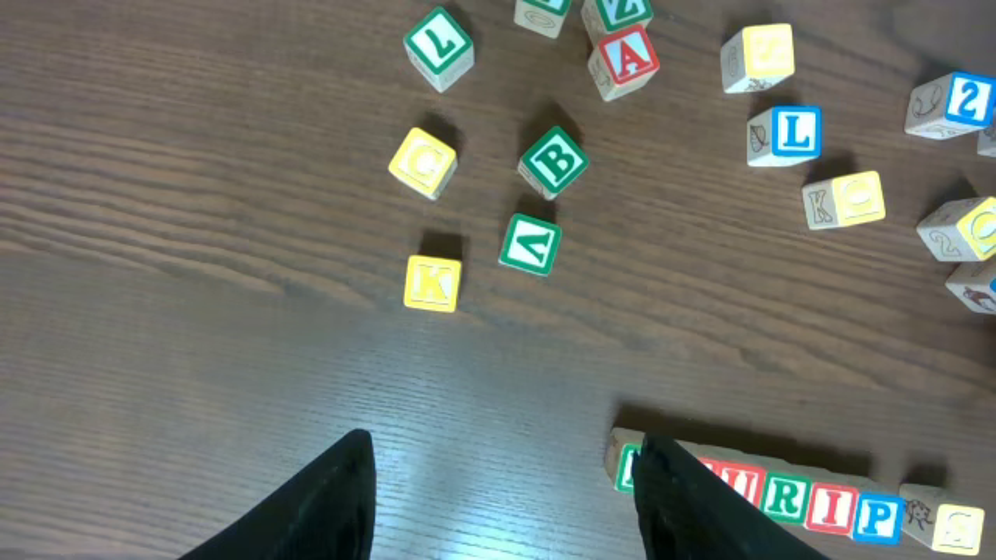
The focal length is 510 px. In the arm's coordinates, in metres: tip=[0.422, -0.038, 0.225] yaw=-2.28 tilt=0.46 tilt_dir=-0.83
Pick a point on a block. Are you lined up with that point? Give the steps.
Block: at (950, 111)
Going straight down, the gripper lands at: (478, 331)
Error right in the picture ~ 0.283 m
Error up in the picture ~ 0.137 m
Picture right, in the arm's axes = (cos(yaw), sin(yaw)) = (cos(-2.28), sin(-2.28)) = (-0.651, -0.759)
Picture up, in the arm's axes = (-sin(yaw), cos(yaw)) = (0.759, -0.651)
Move = error right * picture right + error up * picture up = 0.283 * (-0.651, -0.759) + 0.137 * (0.759, -0.651) = (-0.080, -0.304) m
Goal = tip + move = (0.422, -0.038) + (-0.080, -0.304) = (0.342, -0.342) m
Distance to move = sqrt((-0.080)**2 + (-0.304)**2) = 0.314 m
Lined up (within 0.02 m)? 0.314 >= 0.02, so no
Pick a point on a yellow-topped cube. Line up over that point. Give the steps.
Yellow-topped cube: at (424, 164)
Going straight down, the gripper lands at: (478, 331)
Error right in the picture ~ -0.033 m
Error up in the picture ~ 0.100 m
Picture right, in the arm's axes = (cos(yaw), sin(yaw)) = (cos(-2.28), sin(-2.28)) = (-0.651, -0.759)
Picture up, in the arm's axes = (-sin(yaw), cos(yaw)) = (0.759, -0.651)
Move = error right * picture right + error up * picture up = -0.033 * (-0.651, -0.759) + 0.100 * (0.759, -0.651) = (0.097, -0.040) m
Goal = tip + move = (0.422, -0.038) + (0.097, -0.040) = (0.519, -0.078) m
Distance to move = sqrt(0.097**2 + (-0.040)**2) = 0.105 m
Lined up before the move (within 0.02 m)? 0.105 >= 0.02, so no
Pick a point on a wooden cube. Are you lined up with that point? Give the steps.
Wooden cube: at (758, 52)
Going straight down, the gripper lands at: (478, 331)
Error right in the picture ~ 0.164 m
Error up in the picture ~ 0.170 m
Picture right, in the arm's axes = (cos(yaw), sin(yaw)) = (cos(-2.28), sin(-2.28)) = (-0.651, -0.759)
Picture up, in the arm's axes = (-sin(yaw), cos(yaw)) = (0.759, -0.651)
Move = error right * picture right + error up * picture up = 0.164 * (-0.651, -0.759) + 0.170 * (0.759, -0.651) = (0.022, -0.235) m
Goal = tip + move = (0.422, -0.038) + (0.022, -0.235) = (0.444, -0.273) m
Distance to move = sqrt(0.022**2 + (-0.235)**2) = 0.236 m
Lined up (within 0.02 m)? 0.236 >= 0.02, so no
